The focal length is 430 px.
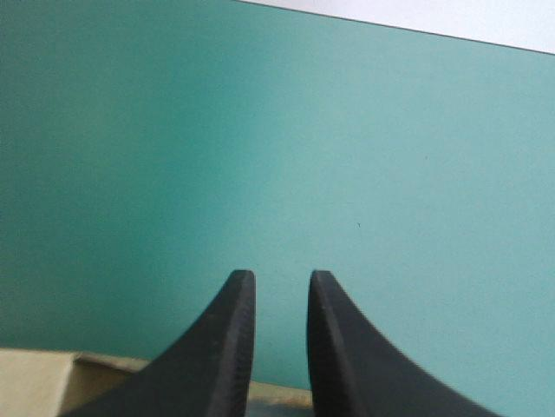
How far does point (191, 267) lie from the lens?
0.352m

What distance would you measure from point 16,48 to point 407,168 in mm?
400

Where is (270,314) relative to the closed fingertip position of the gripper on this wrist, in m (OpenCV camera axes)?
(-0.006, 0.067, 0.214)

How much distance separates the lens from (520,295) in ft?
1.097

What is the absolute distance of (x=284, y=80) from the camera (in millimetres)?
409

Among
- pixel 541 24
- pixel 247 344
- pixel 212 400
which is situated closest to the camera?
pixel 212 400

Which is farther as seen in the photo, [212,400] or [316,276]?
[316,276]

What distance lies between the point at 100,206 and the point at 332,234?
7.92 inches

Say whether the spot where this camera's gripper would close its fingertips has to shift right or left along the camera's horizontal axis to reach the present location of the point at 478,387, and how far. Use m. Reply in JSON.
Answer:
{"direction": "right", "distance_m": 0.145}

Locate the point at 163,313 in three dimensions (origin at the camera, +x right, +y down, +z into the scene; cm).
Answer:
(-8.9, 9.8, 34.0)

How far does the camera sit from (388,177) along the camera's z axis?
14.60 inches

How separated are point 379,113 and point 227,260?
0.622 feet

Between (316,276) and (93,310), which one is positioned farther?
(93,310)

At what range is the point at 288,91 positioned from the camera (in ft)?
1.328

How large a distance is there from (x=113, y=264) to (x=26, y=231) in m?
0.082

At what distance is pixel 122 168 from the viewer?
0.385 meters

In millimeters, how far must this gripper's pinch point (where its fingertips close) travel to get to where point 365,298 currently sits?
232

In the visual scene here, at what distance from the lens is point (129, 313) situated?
0.340 meters

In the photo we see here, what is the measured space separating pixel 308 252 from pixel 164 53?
242mm

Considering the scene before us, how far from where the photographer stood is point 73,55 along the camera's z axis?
42.9 centimetres

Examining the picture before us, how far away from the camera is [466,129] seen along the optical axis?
38.4cm

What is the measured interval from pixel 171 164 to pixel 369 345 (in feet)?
1.074

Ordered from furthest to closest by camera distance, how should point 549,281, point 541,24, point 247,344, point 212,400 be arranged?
point 541,24, point 549,281, point 247,344, point 212,400

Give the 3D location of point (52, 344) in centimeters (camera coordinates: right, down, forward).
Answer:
(-17.3, 12.0, 33.3)

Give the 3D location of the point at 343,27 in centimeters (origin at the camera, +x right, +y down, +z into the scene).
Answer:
(6.6, -15.9, 42.5)

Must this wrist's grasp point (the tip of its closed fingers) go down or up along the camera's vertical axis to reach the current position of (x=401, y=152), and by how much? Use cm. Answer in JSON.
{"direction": "up", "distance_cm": 6.4}

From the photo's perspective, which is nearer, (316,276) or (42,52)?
(316,276)
